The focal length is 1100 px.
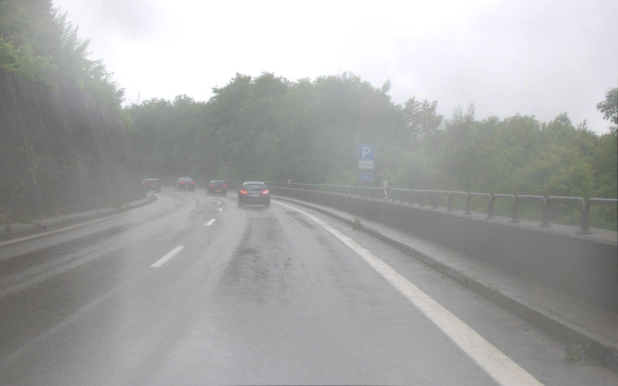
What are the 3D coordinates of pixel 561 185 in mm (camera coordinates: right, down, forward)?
(17048, -222, 73948)

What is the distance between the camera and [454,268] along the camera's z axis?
17.4 meters

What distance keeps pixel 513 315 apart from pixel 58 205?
2793 cm

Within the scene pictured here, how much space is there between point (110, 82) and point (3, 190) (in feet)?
119

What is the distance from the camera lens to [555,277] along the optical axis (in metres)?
13.8

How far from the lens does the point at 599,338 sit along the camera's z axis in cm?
961

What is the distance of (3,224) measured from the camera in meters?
29.9

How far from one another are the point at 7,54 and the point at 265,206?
77.3 feet

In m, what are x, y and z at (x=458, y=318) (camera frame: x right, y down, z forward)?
(1.66, 1.41, 12.06)

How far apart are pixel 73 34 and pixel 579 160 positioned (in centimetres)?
3790

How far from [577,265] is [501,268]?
4.16 m

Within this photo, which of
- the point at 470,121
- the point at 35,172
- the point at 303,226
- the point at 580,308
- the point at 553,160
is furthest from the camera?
the point at 553,160

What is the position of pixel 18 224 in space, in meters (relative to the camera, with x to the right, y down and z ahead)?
(-7.42, 0.89, 28.38)

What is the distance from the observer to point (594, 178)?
248 ft

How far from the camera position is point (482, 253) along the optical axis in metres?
19.0

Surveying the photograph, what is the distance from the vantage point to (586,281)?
11979 millimetres

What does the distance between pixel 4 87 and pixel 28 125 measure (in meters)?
2.27

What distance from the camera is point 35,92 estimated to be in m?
40.0

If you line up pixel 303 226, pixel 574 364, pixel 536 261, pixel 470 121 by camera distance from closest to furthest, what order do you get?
pixel 574 364 < pixel 536 261 < pixel 303 226 < pixel 470 121

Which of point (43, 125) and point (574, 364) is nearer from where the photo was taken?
point (574, 364)

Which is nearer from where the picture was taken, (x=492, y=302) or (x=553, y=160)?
(x=492, y=302)

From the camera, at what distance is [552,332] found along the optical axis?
10750 mm

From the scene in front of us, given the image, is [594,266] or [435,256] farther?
[435,256]
